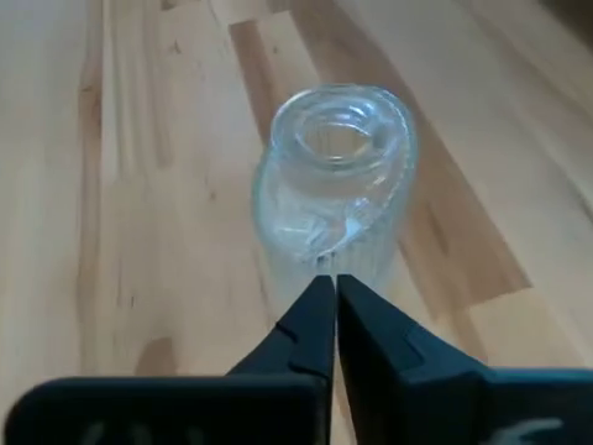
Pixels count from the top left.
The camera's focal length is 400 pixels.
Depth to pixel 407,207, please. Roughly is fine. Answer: 0.19 metres
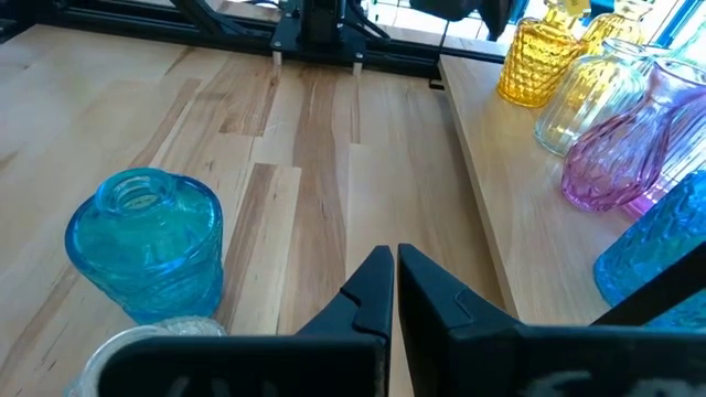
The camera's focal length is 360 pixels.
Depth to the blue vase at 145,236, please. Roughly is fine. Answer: 0.17 metres
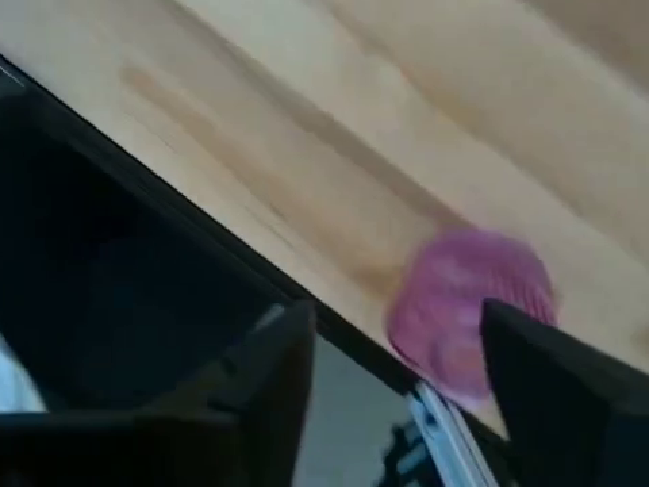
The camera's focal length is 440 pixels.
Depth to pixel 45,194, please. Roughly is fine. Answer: 0.33 metres
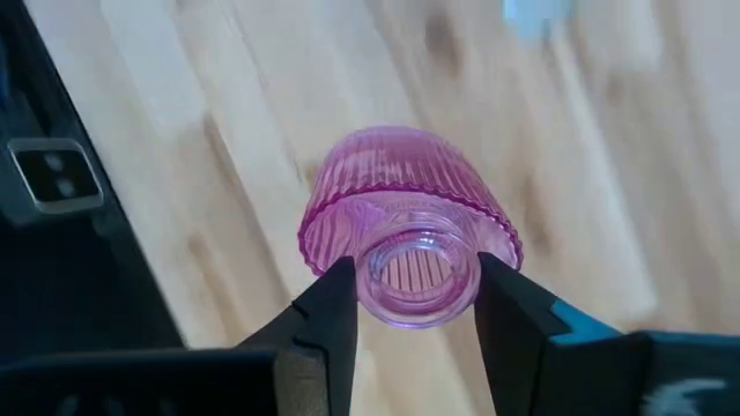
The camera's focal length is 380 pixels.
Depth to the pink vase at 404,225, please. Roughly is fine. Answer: 0.10 metres
